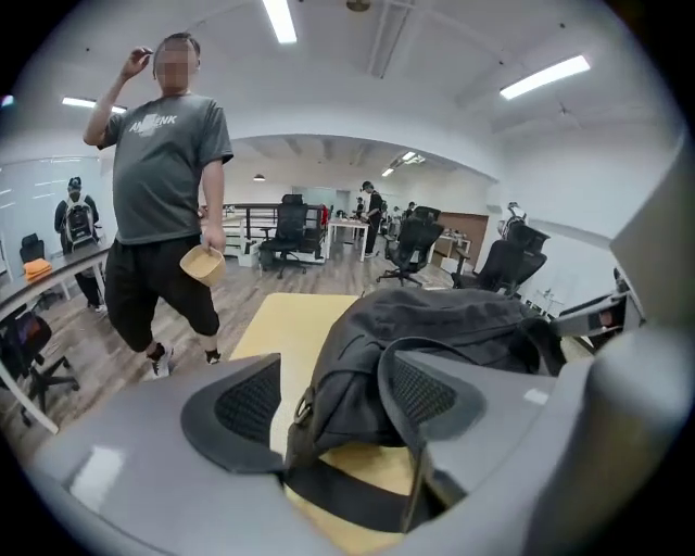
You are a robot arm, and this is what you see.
Q: Tell me how far into the scene pixel (339,262) sits, measured from the camera.
A) 14.9 ft
B) 10.7 ft
A: B
Q: From the camera's point of view, is pixel (425,216) or pixel (308,345) farther away?
A) pixel (425,216)
B) pixel (308,345)
A: A
Q: pixel (444,200) vs pixel (411,140), which is further away
A) pixel (444,200)
B) pixel (411,140)
A: A
Q: Figure out the depth difference between pixel (447,180) and the closer pixel (399,138)
A) 7.4 ft
B) 30.9 ft
C) 15.1 ft
D) 3.6 ft
A: A
Q: Estimate how far pixel (399,138) lies from pixel (425,216) in the physical scene.
A) 1.3 ft
B) 5.8 ft
C) 2.7 ft
A: B
